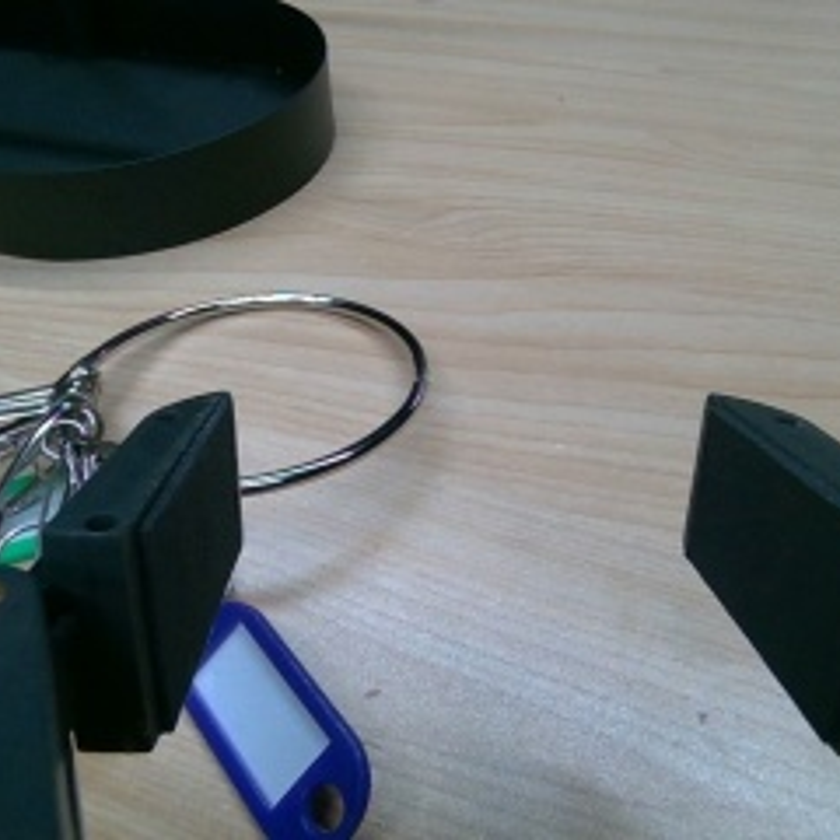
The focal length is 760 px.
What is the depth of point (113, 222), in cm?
23.1
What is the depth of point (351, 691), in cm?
13.8
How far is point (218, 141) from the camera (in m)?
0.227
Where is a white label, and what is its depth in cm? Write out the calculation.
Location: (260, 715)
Edge pixels: (227, 737), (288, 691)
Span in the image = √((288 − 227)² + (737 − 691)²) = 76 px
Actual span ≈ 1.3 cm
Depth = focal length × actual span / span in the image = 760 × 1.3 / 76 = 13.0 cm
